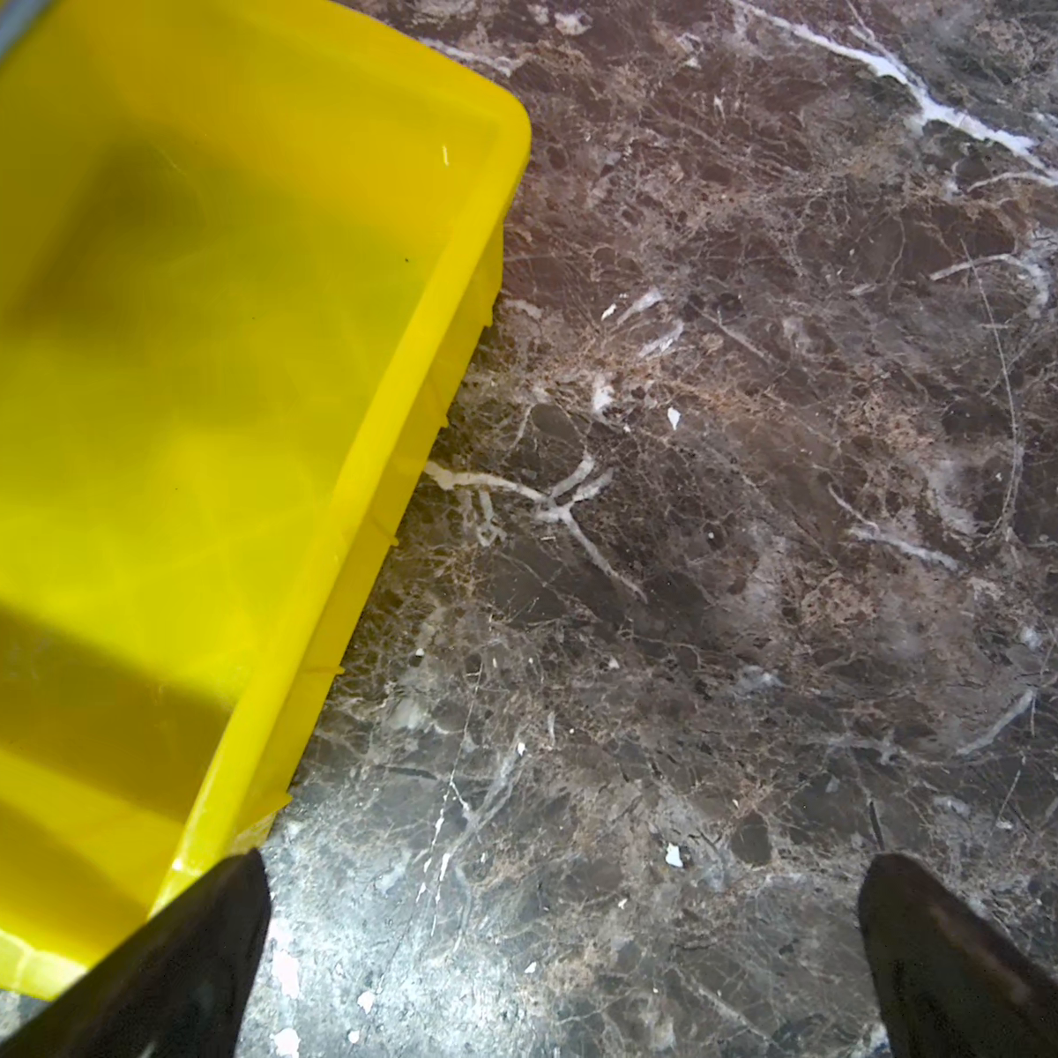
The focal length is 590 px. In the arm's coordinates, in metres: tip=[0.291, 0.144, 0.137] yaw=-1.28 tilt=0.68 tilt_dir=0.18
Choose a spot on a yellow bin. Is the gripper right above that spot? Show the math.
Yellow bin: at (40, 604)
Going straight down, the gripper lands at: (532, 765)
Offset right in the image ≈ -0.169 m
Offset up in the image ≈ 0.050 m
Image right, in the arm's axes = (cos(yaw), sin(yaw)) = (cos(-1.28), sin(-1.28)) = (0.287, -0.958)
Image up, in the arm's axes = (-sin(yaw), cos(yaw)) = (0.958, 0.287)
Move = offset right · image right + offset up · image up = -0.169 · (0.287, -0.958) + 0.050 · (0.958, 0.287) = (-0.001, 0.176) m
Target = tip + move = (0.291, 0.144) + (-0.001, 0.176) = (0.290, 0.320) m
Length of the move = √((-0.001)² + 0.176²) = 0.176 m
Lined up (within 0.02 m)? 0.176 ≥ 0.02, so no
